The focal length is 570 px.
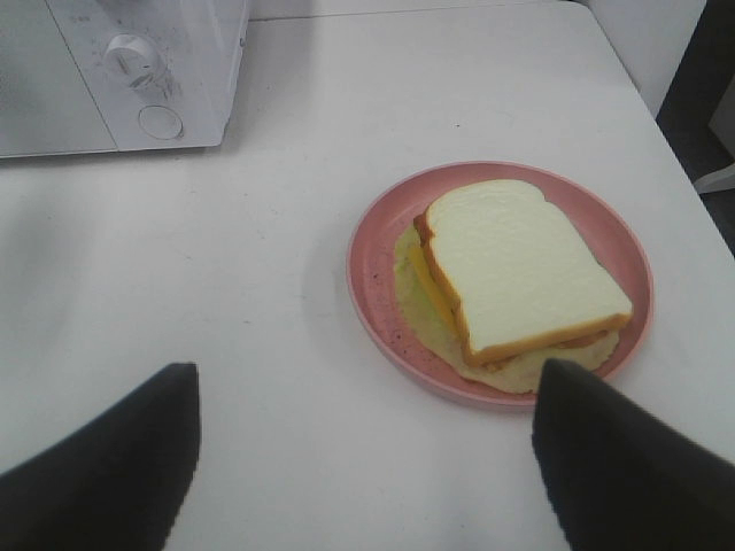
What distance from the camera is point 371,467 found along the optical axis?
348 mm

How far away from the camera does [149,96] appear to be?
0.473m

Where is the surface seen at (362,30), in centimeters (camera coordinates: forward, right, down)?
(66.7, -0.6, -25.8)

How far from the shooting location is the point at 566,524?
0.351 feet

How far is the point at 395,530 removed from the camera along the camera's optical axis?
12.80 inches

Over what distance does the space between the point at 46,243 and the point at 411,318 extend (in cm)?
30.6

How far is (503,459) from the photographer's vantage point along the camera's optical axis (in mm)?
348

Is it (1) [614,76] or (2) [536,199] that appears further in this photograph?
(1) [614,76]

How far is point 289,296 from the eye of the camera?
0.429 meters

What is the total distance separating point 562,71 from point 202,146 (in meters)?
0.373

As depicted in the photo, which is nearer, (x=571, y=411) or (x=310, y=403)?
(x=571, y=411)

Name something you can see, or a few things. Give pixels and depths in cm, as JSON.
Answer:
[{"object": "sandwich", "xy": [517, 270], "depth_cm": 37.3}, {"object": "round pink plate", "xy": [373, 270], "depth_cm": 43.4}, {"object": "bare white tabletop", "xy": [265, 230], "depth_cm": 47.3}]

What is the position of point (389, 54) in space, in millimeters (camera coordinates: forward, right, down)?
(632, 25, -218)

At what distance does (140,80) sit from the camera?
0.441 meters

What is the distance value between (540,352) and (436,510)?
0.114 meters

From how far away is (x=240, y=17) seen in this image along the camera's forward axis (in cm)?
60.2

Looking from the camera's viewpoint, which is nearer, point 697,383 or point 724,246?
point 697,383

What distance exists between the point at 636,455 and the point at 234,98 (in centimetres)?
56.7
